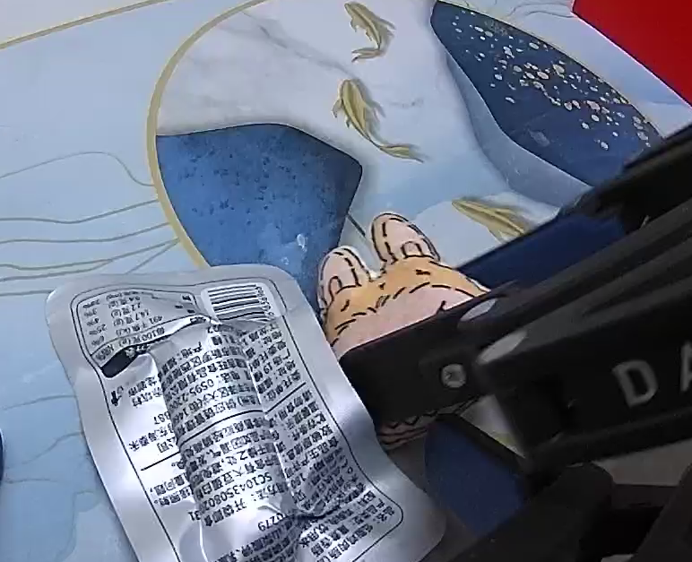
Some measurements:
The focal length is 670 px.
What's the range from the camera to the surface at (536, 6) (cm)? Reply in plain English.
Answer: 37cm, roughly.
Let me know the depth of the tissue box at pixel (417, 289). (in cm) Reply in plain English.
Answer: I don't see the tissue box anywhere in the frame.
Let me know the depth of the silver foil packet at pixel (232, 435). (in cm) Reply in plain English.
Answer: Looks like 14cm.
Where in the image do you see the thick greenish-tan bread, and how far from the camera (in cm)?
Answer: I'd need a view that shows the thick greenish-tan bread, and this one doesn't.
